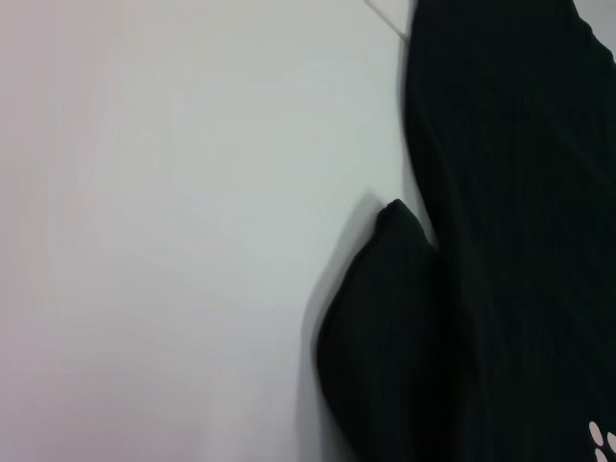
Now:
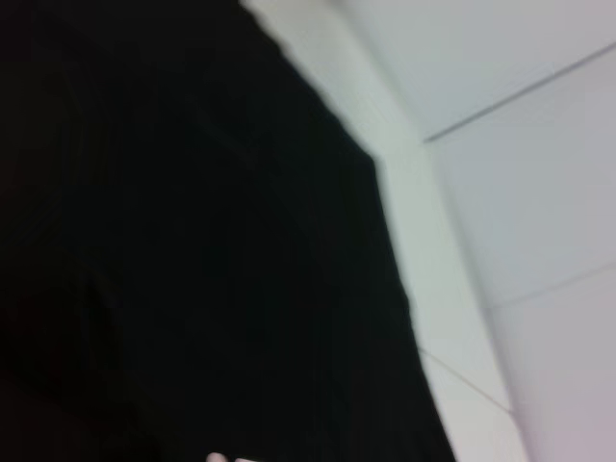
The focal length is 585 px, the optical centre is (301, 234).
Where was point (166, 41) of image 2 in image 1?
[538, 59]
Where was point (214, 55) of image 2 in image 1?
[571, 67]
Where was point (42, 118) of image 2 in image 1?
[473, 131]
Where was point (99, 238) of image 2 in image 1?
[510, 229]
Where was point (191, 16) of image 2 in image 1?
[553, 33]
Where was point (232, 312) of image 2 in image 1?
[597, 306]
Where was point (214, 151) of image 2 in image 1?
[576, 158]
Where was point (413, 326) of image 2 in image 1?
out of view
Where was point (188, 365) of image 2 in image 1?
[571, 345]
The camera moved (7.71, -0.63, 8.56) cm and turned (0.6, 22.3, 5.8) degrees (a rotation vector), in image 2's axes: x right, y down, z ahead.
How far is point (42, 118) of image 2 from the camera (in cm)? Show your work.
Match in image 1: (473, 131)
Lens distortion: small
With the camera's turn undone = (473, 131) rotated by (-0.6, -22.3, -5.8) degrees = (230, 136)
Disparity in x = 230 - 42 = 188 px
Pixels from centre = 230 - 301 = -71 px
Depth = (focal length * move right - pixels from centre * move ahead) / disparity = (585 * 7.71 - (-71) * 8.56) / 188 = (4510.35 - (-607.76)) / 188 = 5118.11 / 188 = 27.2 cm
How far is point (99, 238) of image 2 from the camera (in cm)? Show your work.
Match in image 1: (510, 229)
Lens distortion: small
With the camera's turn undone = (510, 229) rotated by (-0.6, -22.3, -5.8) degrees = (273, 227)
Disparity in x = 273 - 99 = 174 px
Pixels from centre = 273 - 301 = -28 px
Depth = (focal length * move right - pixels from centre * move ahead) / disparity = (585 * 7.71 - (-28) * 8.56) / 174 = (4510.35 - (-239.68)) / 174 = 4750.03 / 174 = 27.3 cm
